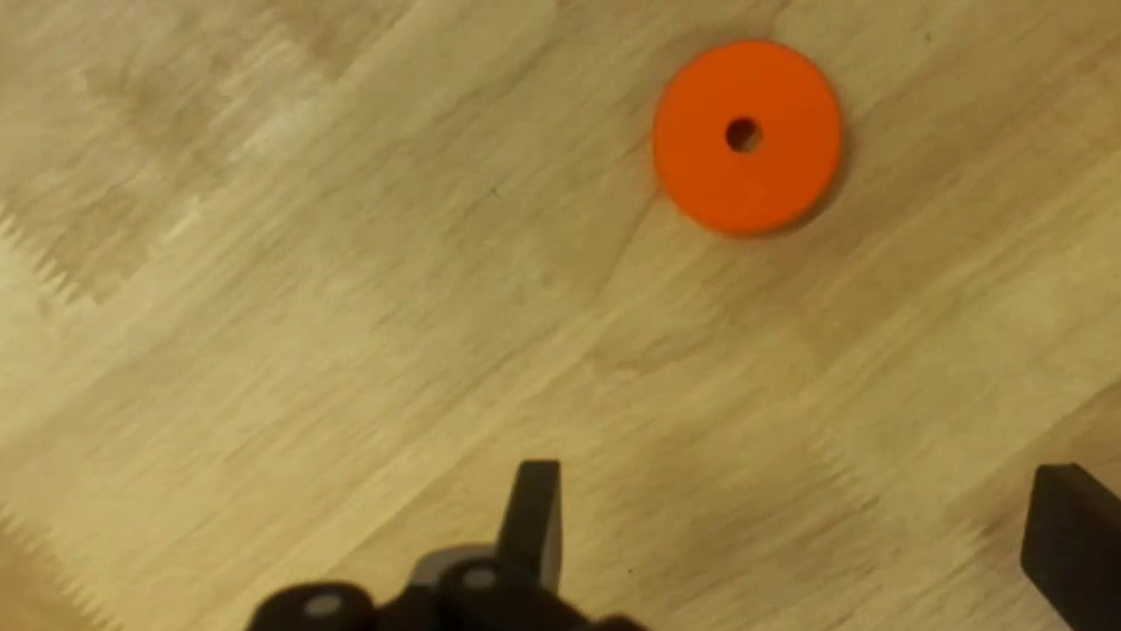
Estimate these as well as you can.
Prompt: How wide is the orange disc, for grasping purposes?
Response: 3.7 centimetres or so.

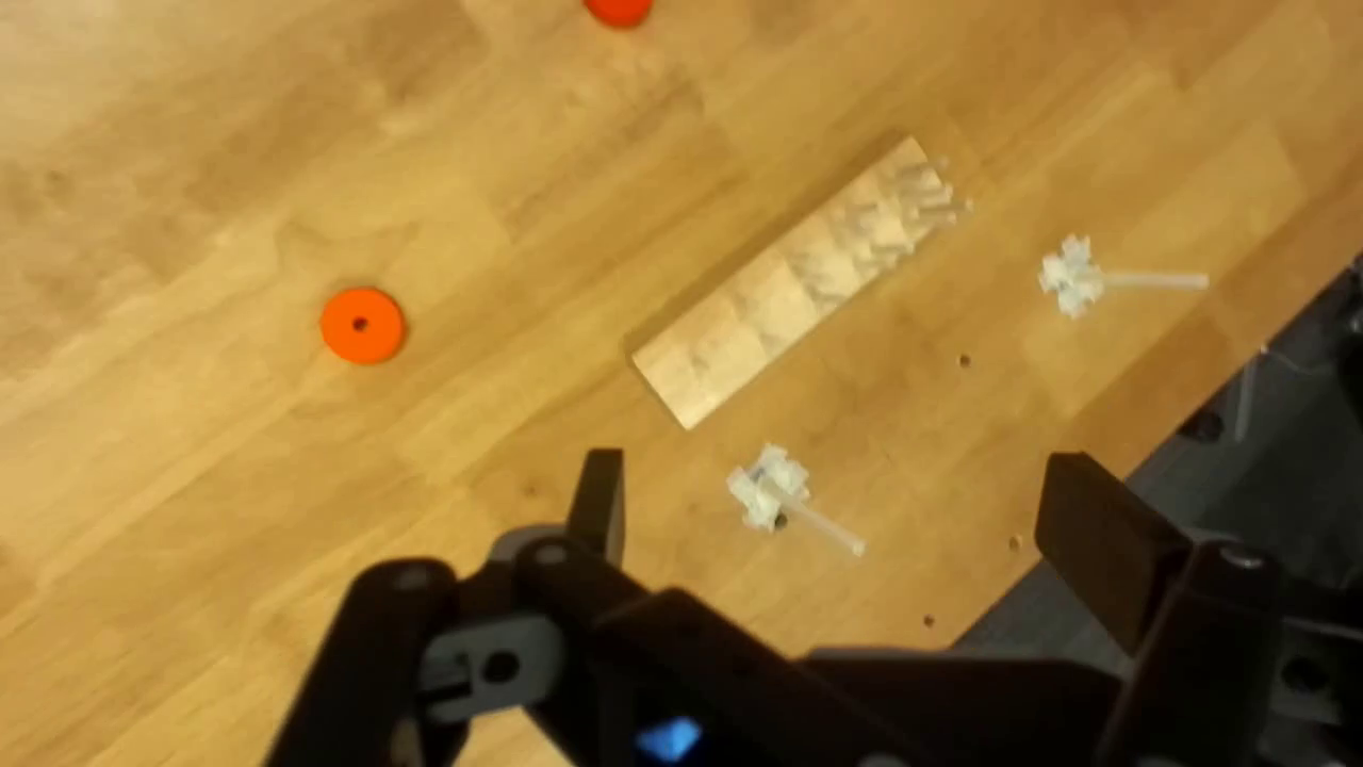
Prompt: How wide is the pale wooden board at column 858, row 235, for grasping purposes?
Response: 5.2 centimetres or so.

